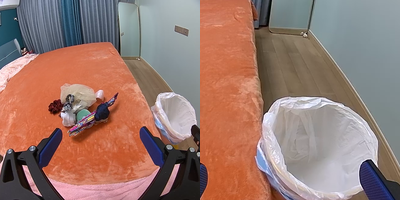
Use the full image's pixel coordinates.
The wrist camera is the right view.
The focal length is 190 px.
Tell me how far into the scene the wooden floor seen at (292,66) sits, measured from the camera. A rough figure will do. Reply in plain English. Along the camera's viewing axis, the wooden floor seen at (292,66) is 160 centimeters out.
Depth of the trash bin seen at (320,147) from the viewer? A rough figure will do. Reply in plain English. Along the camera's viewing axis, the trash bin seen at (320,147) is 53 centimeters out.
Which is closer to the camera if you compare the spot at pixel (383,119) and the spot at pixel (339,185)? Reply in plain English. Looking at the spot at pixel (383,119) and the spot at pixel (339,185), what sits nearer the lens is the spot at pixel (339,185).
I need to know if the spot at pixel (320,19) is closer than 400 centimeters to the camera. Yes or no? Yes
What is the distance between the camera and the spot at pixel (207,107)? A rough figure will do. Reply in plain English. The distance from the camera to the spot at pixel (207,107) is 41 centimeters.
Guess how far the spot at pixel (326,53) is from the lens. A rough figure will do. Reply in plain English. The camera is separated from the spot at pixel (326,53) by 182 centimeters.
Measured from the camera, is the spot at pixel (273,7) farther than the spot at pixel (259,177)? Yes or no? Yes
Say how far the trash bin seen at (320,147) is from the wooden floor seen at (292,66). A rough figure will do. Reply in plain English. The real-world distance between the trash bin seen at (320,147) and the wooden floor seen at (292,66) is approximately 116 centimeters.
